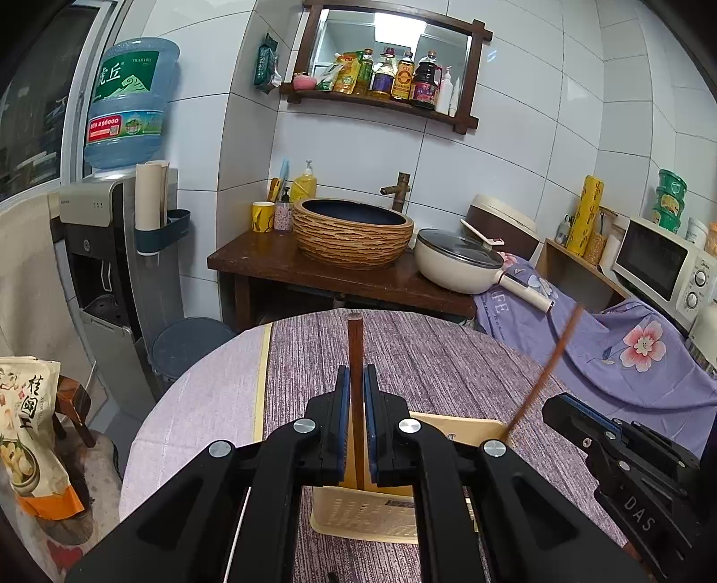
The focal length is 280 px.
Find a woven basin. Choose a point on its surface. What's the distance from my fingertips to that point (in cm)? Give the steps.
Where the fingertips would meet: at (357, 373), depth ≈ 13.1 cm
Woven basin: at (354, 233), depth ≈ 69.2 cm
Ahead = object depth - fingertip depth = 69.2 - 13.1 = 56.1 cm
Right of the fingertips ≈ -0.8 cm
Down from the fingertips ≈ -21.0 cm
Distance = √(ahead² + right² + down²) = √(56.1² + (-0.8)² + (-21.0)²) = 59.9 cm
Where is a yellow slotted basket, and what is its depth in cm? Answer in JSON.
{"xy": [372, 516], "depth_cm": 15.1}
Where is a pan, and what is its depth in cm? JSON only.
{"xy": [457, 265], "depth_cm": 69.7}
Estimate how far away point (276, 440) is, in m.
0.07
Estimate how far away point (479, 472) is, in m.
0.06
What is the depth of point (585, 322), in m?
0.64
